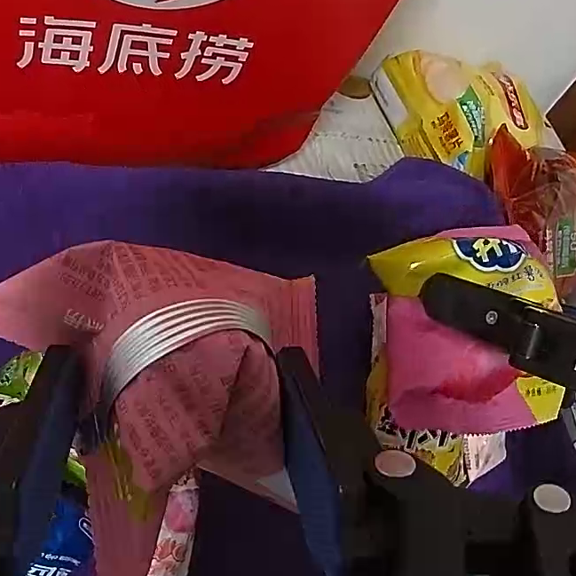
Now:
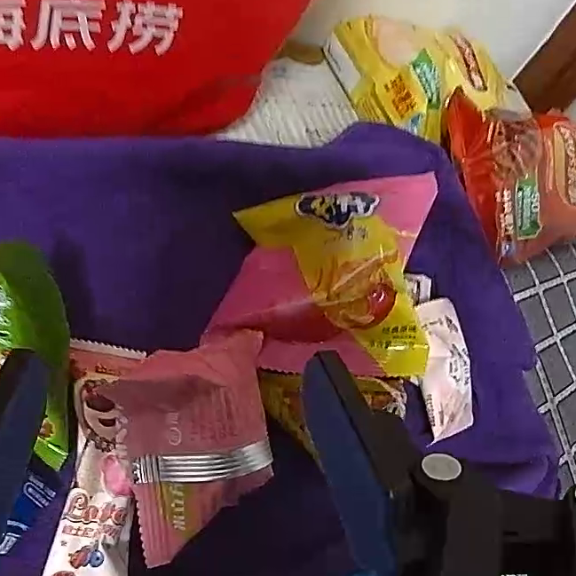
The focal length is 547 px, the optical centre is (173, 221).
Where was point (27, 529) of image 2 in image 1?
[79, 565]
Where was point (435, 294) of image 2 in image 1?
hidden
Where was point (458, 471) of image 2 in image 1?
on the gripper
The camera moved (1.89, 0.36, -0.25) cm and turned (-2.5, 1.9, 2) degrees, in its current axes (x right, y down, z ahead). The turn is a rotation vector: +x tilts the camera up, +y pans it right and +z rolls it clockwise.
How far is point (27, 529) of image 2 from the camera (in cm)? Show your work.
Same point in image 1: (79, 565)
Lens distortion: too large to triangulate
Depth by eye ~ 18.2 cm
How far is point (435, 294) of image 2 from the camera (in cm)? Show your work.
Same point in image 1: hidden, so can't triangulate
Depth by eye ~ 29.2 cm
